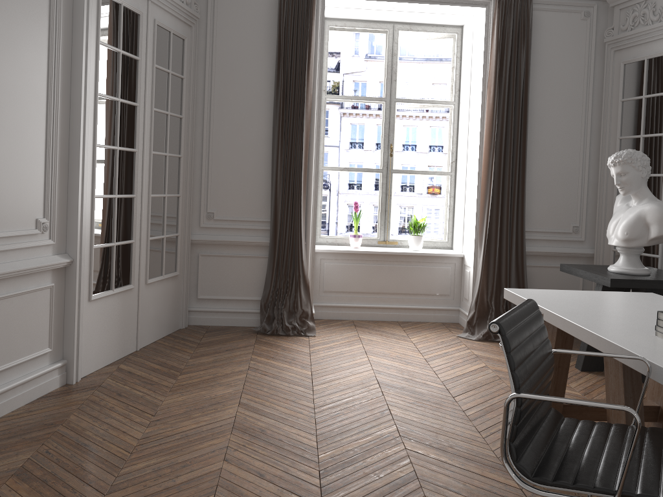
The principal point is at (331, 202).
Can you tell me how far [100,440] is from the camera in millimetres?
2826

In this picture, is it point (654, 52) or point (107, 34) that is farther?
point (654, 52)

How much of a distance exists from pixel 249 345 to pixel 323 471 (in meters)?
2.06

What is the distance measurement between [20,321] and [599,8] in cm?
535

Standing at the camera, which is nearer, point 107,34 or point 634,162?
point 107,34

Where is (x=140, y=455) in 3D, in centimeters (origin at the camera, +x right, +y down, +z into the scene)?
(-90, 119, 269)

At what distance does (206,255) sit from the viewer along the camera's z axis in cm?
517

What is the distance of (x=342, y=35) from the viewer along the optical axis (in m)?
8.71

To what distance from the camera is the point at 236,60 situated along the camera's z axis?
514 centimetres

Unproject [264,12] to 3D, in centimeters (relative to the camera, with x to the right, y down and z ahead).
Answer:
(-60, -171, 515)

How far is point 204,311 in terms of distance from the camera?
5159 millimetres

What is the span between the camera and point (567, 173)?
5361 mm

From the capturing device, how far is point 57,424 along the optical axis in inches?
117

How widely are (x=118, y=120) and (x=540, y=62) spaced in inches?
147

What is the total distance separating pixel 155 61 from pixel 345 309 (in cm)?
287

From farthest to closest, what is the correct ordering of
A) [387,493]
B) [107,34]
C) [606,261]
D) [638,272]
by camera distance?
[606,261], [638,272], [107,34], [387,493]

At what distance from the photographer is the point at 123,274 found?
13.5 ft

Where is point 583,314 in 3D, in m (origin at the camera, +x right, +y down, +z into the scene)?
(1.19, 0.53, 2.69)

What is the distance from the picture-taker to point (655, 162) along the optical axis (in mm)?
4740

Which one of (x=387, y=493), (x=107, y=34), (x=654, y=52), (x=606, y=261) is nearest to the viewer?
(x=387, y=493)

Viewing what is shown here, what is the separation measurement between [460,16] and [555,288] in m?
2.77

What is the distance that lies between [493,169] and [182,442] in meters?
3.57
